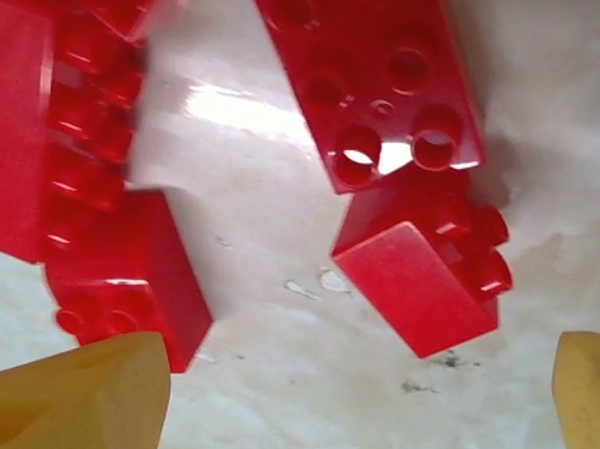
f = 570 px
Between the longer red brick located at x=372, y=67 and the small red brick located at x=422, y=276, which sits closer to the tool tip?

Out of the longer red brick located at x=372, y=67 and the small red brick located at x=422, y=276, the TCP is closer to the small red brick.

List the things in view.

Several red toy bricks on a pale, marked surface, and two yellow gripper fingers.

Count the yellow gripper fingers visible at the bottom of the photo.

Two

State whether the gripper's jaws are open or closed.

Open

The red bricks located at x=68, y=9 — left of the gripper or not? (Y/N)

Y

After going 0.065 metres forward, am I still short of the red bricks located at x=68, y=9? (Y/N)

N

